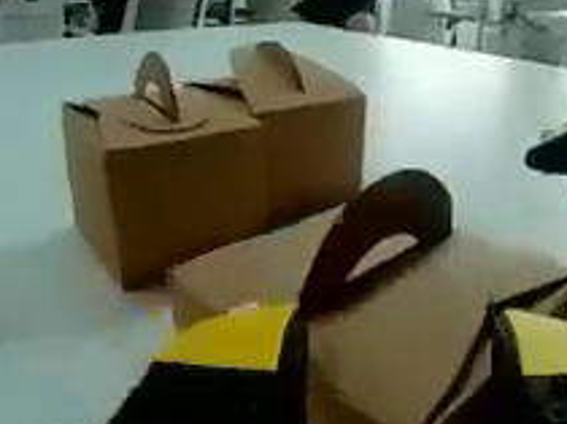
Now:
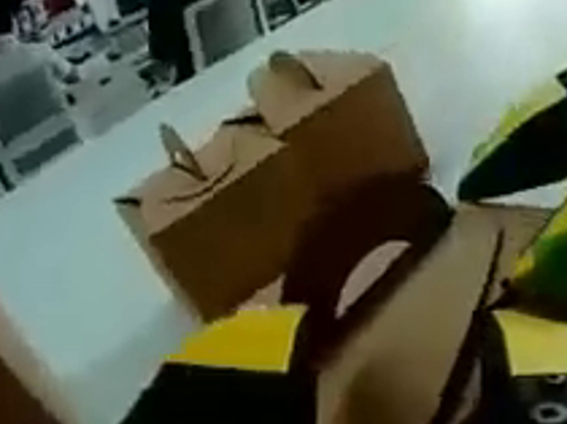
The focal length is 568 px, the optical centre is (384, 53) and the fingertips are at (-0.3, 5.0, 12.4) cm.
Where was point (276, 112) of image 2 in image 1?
[256, 93]
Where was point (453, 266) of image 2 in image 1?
[450, 276]
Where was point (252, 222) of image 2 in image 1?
[199, 188]
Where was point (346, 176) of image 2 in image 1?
[294, 184]
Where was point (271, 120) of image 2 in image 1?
[250, 98]
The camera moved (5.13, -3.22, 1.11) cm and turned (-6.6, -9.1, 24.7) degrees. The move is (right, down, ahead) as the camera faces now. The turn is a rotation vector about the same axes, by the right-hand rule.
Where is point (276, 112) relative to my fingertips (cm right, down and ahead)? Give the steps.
Same point in image 1: (256, 93)
Lens distortion: small
With the camera's turn undone = (256, 93) rotated by (6.6, 9.1, -24.7) degrees = (360, 59)
Parallax in x = 360 - 276 = 84 px
Pixels from centre = 360 - 384 = -24 px
Depth = (focal length · move right - pixels from centre · move ahead) / parallax = (568 · 5.13 - (-24) · 1.11) / 84 = (2913.84 - (-26.64)) / 84 = 2940.48 / 84 = 35.0 cm
Right of the camera = (x - centre x) · depth / focal length = (276 - 384) · 35.0 / 568 = -6.7 cm
Down from the camera = (y - centre y) · depth / focal length = (112 - 53) · 35.0 / 568 = 3.6 cm
Offset = (right, down, depth) - fingertips = (-6.7, 3.6, 35.0) - (-0.3, 5.0, 12.4) = (-6.4, -1.4, 22.6) cm
Would closing now pinch that exact spot? no
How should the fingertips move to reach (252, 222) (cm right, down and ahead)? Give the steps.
Same point in image 1: (199, 188)
Lens distortion: large, but it mostly cancels out here
With the camera's turn undone = (199, 188) rotated by (6.6, 9.1, -24.7) degrees = (350, 162)
Parallax in x = 350 - 252 = 98 px
Pixels from centre = 350 - 384 = -34 px
Depth = (focal length · move right - pixels from centre · move ahead) / parallax = (568 · 5.13 - (-34) · 1.11) / 98 = (2913.84 - (-37.74)) / 98 = 2951.58 / 98 = 30.1 cm
Right of the camera ≈ -7.3 cm
Down from the camera ≈ 9.4 cm
Offset = (right, down, depth) - fingertips = (-7.3, 9.4, 30.1) - (-0.3, 5.0, 12.4) = (-7.0, 4.4, 17.7) cm
Would closing now pinch that exact spot? no
